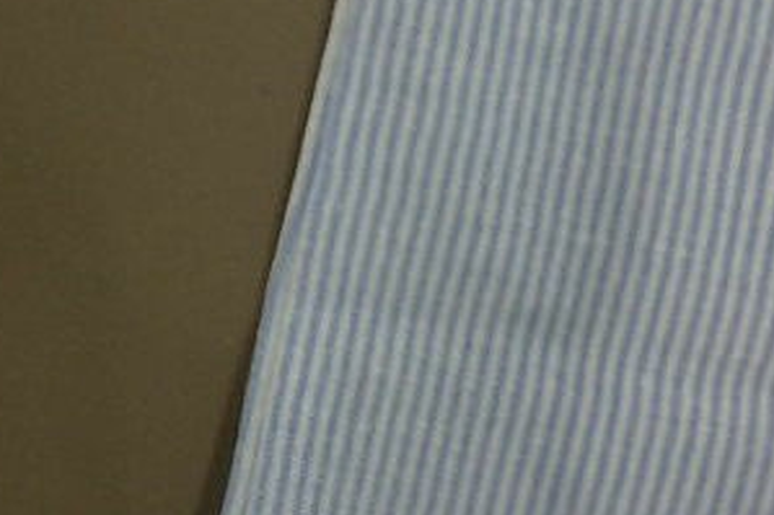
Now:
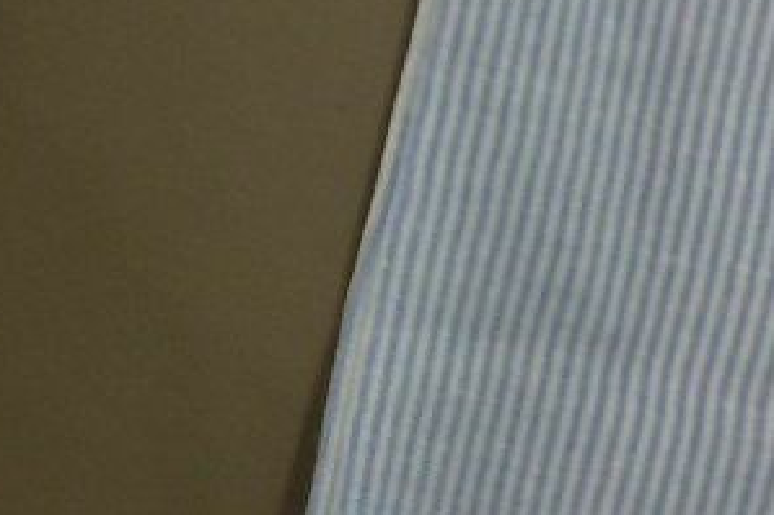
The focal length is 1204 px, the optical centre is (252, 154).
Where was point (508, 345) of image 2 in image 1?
[429, 325]
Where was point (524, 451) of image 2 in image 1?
[444, 430]
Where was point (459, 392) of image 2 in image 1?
[380, 371]
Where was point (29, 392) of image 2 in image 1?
out of view
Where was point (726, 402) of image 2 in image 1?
[644, 380]
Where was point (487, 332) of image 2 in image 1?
[409, 312]
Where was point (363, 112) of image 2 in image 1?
[285, 93]
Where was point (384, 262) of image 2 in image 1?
[305, 243]
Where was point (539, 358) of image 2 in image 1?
[460, 337]
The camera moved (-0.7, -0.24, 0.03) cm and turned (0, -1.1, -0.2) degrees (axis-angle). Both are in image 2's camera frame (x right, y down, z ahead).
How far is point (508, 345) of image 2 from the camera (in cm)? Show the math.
Match in image 1: (429, 325)
Lens distortion: small
Corrected for the turn = (429, 325) rotated by (0, 1.1, 0.2) degrees = (452, 326)
Parallax in x = 452 - 508 = -56 px
Pixels from centre = 452 - 252 = 200 px
Depth = (focal length * move right - pixels from centre * move ahead) / parallax = (1204 * (-0.7) - 200 * 0.03) / (-56) = (-842.8 - 6) / (-56) = -848.8 / (-56) = 15.2 cm
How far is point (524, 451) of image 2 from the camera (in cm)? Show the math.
Match in image 1: (444, 430)
Lens distortion: small
Corrected for the turn = (444, 430) rotated by (0, 1.1, 0.2) degrees = (467, 432)
Parallax in x = 467 - 524 = -57 px
Pixels from centre = 467 - 252 = 215 px
Depth = (focal length * move right - pixels from centre * move ahead) / parallax = (1204 * (-0.7) - 215 * 0.03) / (-57) = (-842.8 - 6.45) / (-57) = -849.25 / (-57) = 14.9 cm
